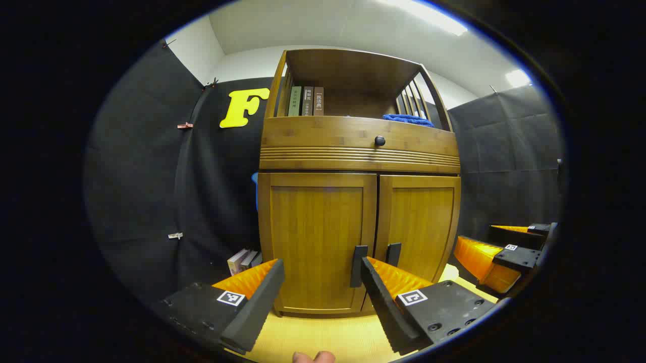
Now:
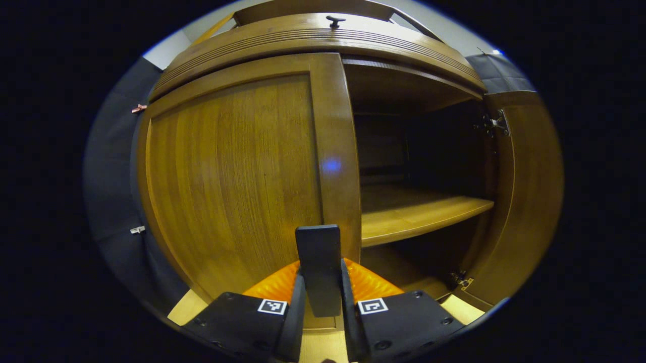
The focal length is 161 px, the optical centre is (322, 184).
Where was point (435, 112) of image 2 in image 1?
hidden
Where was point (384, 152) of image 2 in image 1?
hidden
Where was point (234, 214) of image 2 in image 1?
[326, 240]
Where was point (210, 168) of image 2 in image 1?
[318, 222]
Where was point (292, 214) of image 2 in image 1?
[349, 241]
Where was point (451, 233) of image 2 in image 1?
hidden
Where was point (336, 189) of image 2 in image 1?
[365, 233]
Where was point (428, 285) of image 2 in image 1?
hidden
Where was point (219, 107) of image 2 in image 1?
[324, 197]
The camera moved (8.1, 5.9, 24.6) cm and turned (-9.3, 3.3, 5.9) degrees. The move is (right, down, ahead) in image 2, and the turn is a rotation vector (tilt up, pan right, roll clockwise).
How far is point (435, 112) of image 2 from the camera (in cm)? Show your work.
Match in image 1: hidden, so can't triangulate
Depth by eye ≈ 27.4 cm
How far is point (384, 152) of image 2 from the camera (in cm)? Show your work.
Match in image 1: hidden, so can't triangulate
Depth by eye ≈ 45.7 cm
